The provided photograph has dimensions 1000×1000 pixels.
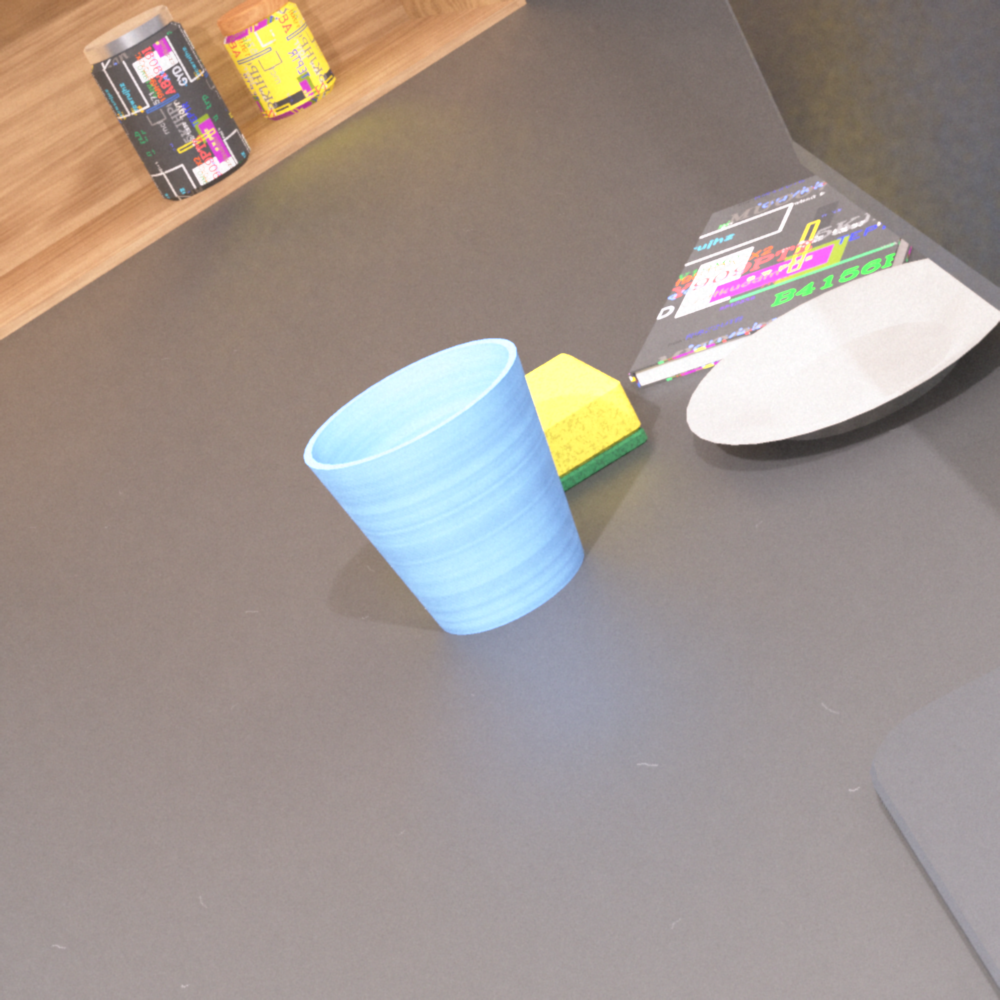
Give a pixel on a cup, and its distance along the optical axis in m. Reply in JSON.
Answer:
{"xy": [455, 485], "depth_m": 0.830}

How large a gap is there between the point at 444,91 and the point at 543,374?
2.919 feet

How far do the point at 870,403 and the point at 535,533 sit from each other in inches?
5.49

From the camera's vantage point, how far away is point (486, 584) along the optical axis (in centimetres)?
85.2

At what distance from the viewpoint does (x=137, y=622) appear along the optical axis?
106.4 centimetres

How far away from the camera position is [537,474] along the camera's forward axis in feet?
2.791

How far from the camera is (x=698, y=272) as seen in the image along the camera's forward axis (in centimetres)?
108.8

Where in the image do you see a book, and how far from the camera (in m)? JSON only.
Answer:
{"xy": [761, 273], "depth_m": 1.043}

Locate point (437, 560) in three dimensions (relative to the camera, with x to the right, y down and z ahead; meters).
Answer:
(-0.023, 0.023, 0.847)

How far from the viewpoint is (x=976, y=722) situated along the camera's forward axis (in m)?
0.626

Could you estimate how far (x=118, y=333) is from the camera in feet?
5.350

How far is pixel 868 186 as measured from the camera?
653 millimetres

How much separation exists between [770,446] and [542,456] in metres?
0.096

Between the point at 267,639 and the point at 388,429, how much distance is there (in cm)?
12.2

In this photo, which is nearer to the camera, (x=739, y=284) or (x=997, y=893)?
(x=997, y=893)

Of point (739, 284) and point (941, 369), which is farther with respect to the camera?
point (739, 284)

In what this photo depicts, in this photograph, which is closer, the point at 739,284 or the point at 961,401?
the point at 961,401

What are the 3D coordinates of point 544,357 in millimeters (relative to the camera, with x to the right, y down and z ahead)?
(22, -71, 1119)

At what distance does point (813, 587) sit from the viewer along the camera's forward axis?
76.6 centimetres
